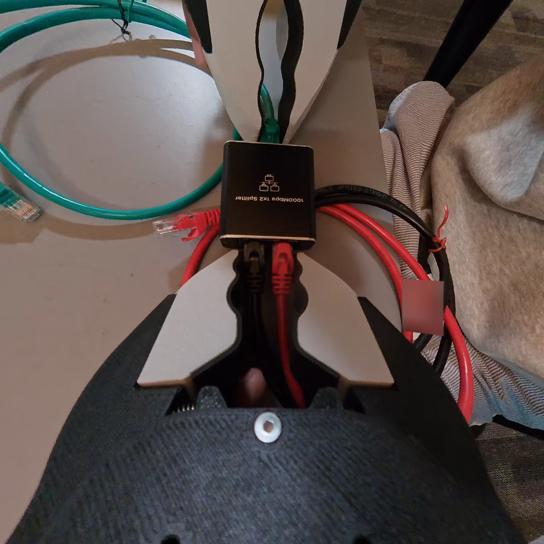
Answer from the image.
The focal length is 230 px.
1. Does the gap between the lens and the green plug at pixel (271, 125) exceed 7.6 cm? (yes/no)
yes
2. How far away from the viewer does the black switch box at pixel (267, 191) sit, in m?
It's about 0.126 m away.
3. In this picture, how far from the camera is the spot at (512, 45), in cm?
Roughly 143.5 cm from the viewpoint.
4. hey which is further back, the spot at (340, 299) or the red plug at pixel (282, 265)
The red plug at pixel (282, 265) lies farther out.
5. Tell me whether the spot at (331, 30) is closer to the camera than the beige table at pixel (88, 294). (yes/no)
yes
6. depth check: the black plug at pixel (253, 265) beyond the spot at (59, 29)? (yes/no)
no
